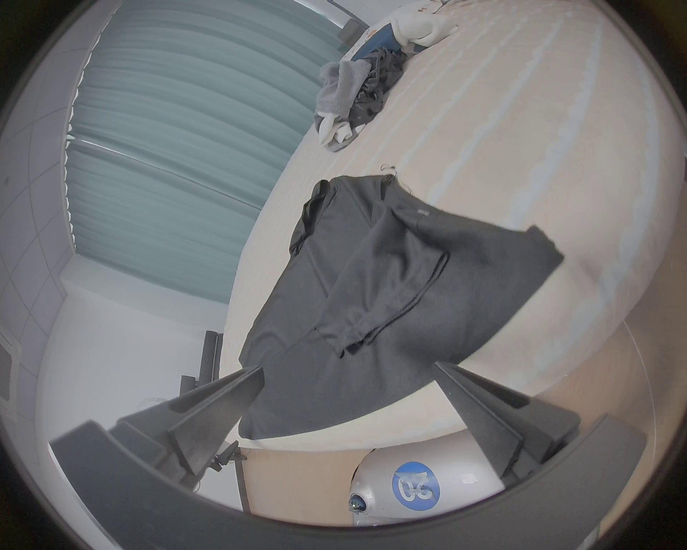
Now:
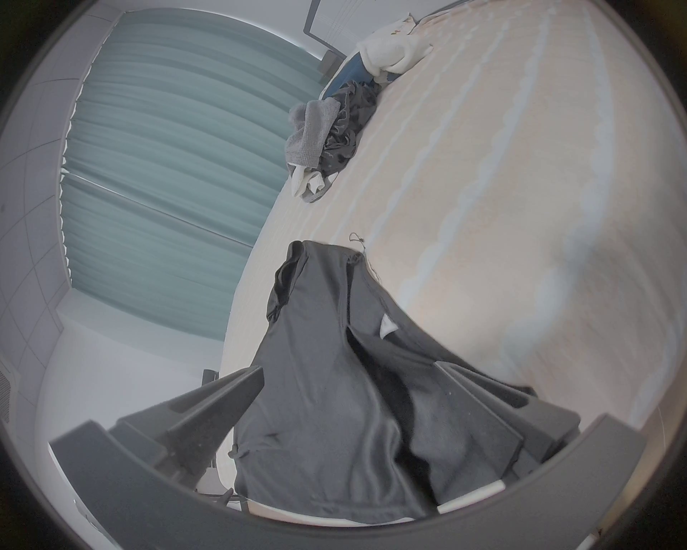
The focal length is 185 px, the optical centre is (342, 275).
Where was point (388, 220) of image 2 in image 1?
[417, 151]
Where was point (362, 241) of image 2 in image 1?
[393, 168]
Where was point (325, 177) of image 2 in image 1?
[353, 128]
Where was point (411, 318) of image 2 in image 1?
[440, 209]
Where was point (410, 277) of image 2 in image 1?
[437, 183]
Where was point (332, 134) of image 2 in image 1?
[363, 90]
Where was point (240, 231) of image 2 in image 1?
[249, 193]
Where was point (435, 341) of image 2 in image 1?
[461, 216]
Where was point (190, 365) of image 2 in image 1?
[194, 326]
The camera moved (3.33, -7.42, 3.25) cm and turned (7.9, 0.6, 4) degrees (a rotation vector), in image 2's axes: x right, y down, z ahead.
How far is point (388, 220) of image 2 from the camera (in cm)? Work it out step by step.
In image 1: (417, 151)
Lens distortion: too large to triangulate
Depth ~ 17.8 cm
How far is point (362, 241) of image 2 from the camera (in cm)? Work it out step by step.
In image 1: (393, 168)
Lens distortion: too large to triangulate
Depth ~ 20.3 cm
